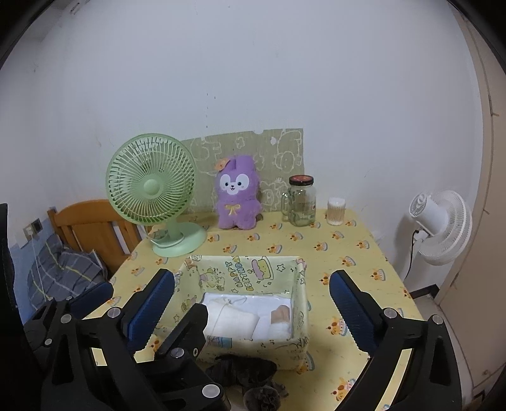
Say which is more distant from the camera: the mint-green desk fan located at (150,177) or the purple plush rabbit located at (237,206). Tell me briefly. It's the purple plush rabbit.
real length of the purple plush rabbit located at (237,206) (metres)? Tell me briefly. Around 0.219 m long.
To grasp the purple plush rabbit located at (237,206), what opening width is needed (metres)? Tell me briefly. About 0.118 m, judging by the image.
